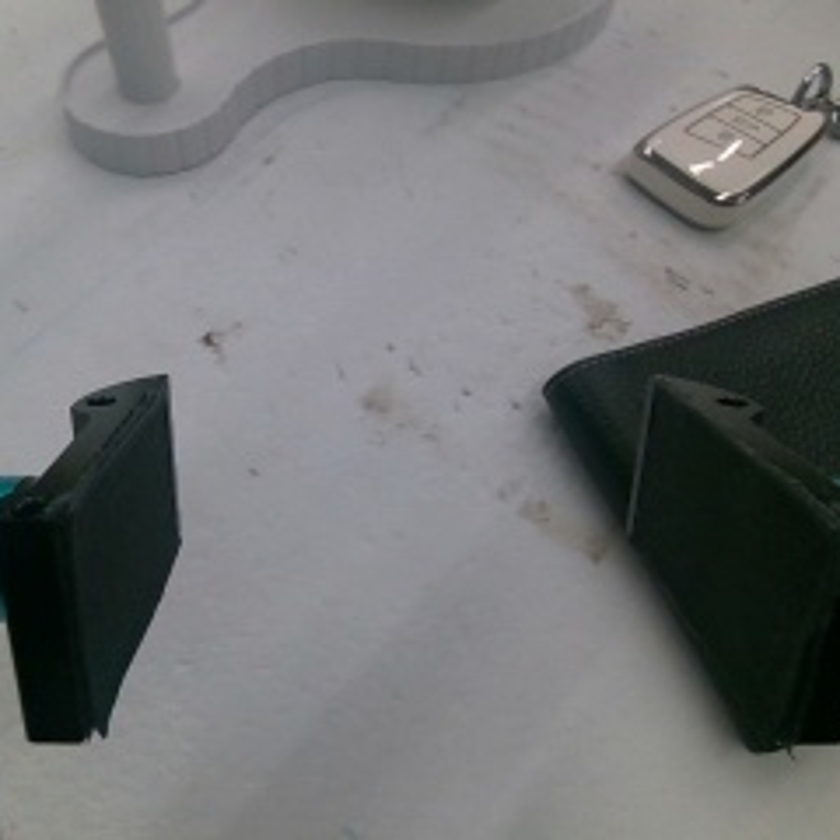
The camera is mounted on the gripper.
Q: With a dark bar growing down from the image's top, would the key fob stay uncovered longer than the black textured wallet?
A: No
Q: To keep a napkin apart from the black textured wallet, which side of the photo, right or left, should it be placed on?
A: Left
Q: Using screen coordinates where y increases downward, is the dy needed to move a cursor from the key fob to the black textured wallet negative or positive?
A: Positive
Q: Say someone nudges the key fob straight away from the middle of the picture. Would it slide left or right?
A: Right
